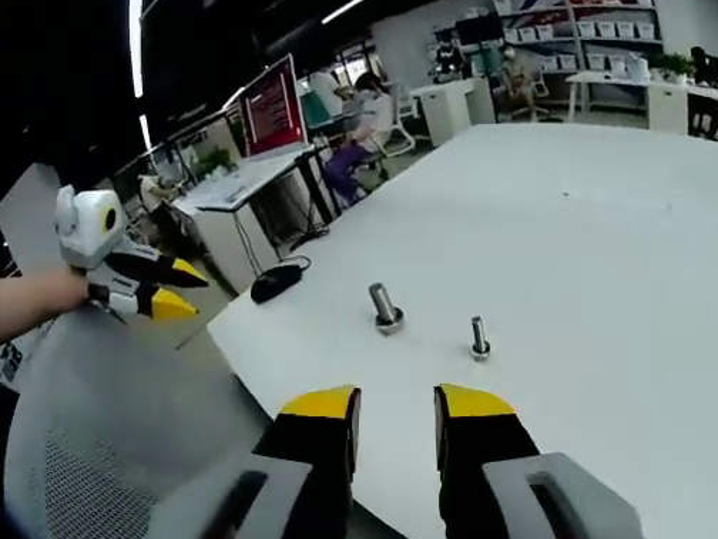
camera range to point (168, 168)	4.2 m
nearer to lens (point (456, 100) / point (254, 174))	point (254, 174)
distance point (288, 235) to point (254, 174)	1.9 m
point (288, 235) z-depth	2.6 m
